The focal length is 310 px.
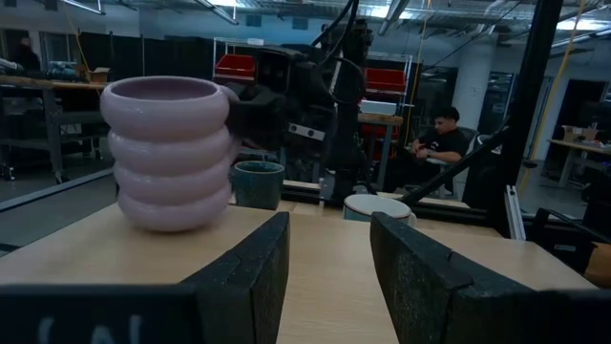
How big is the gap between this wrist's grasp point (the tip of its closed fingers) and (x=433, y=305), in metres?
0.05

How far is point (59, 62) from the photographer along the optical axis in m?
4.34

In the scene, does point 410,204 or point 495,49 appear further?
point 495,49

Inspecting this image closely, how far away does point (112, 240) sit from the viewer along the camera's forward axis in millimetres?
248

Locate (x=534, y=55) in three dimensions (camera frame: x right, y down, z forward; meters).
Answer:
(0.477, -0.253, 0.645)

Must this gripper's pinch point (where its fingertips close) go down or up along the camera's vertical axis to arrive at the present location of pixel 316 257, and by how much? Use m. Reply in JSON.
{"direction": "down", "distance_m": 0.044}

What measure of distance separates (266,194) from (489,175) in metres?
0.60

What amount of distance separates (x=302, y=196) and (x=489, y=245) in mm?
585

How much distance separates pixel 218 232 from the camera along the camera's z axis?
0.28 m

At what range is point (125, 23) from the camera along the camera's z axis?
456.5 centimetres

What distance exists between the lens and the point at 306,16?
4.86 metres

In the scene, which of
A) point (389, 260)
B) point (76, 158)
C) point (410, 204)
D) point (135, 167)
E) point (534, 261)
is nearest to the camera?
point (389, 260)

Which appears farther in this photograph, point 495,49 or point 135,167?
point 495,49

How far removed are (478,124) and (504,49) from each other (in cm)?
116.9

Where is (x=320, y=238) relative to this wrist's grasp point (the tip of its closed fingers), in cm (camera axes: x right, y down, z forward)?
(0.1, 3.6, 16.2)

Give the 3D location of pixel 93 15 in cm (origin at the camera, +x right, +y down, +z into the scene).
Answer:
(-313.0, -232.8, 445.1)

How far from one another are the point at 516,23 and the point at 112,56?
5.92 metres

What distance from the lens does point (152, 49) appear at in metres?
4.50

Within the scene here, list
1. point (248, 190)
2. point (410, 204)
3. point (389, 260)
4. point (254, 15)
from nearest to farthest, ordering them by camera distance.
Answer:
1. point (389, 260)
2. point (248, 190)
3. point (410, 204)
4. point (254, 15)

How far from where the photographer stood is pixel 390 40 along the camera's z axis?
15.670ft

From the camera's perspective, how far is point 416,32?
15.514 feet

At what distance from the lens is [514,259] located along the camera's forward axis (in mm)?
258

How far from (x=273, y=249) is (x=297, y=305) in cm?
12.1

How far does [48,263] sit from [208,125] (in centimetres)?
14.5

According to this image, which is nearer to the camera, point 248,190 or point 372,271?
point 372,271

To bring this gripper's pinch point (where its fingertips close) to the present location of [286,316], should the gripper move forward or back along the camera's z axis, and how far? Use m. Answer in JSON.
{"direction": "forward", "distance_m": 0.063}

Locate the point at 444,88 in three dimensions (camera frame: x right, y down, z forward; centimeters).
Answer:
(208.0, -133.1, 469.0)
